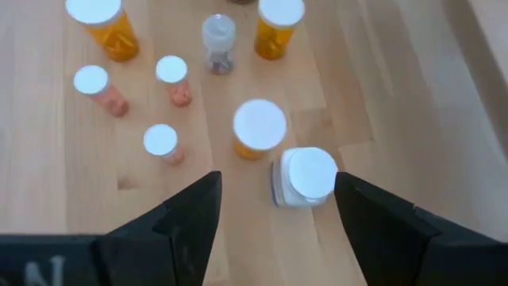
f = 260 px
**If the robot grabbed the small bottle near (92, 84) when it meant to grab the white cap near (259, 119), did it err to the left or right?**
Left

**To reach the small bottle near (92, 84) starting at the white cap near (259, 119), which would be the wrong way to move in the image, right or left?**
Right

